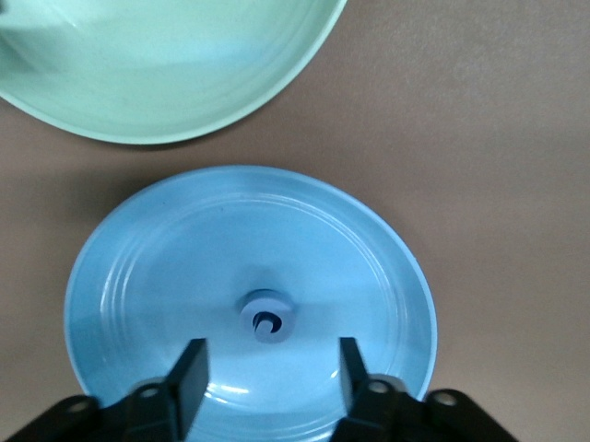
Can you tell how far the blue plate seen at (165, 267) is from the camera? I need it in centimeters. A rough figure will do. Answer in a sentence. Along the camera's viewing axis, the blue plate seen at (165, 267) is 19 centimeters out.
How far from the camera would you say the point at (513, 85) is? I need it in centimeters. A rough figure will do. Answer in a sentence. The distance between the lens and the point at (513, 85) is 17 centimeters.
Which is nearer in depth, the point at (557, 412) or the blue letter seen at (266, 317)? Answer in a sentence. Measured from the camera, the closer of the point at (557, 412) and the blue letter seen at (266, 317) is the blue letter seen at (266, 317).
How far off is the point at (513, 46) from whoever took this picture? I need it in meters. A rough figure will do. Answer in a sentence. The camera sees the point at (513, 46) at a depth of 0.17 meters.
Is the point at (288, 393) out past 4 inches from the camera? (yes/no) yes
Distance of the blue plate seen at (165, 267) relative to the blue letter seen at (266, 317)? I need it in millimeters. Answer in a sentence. The direct distance between the blue letter seen at (266, 317) and the blue plate seen at (165, 267) works out to 61 millimeters.
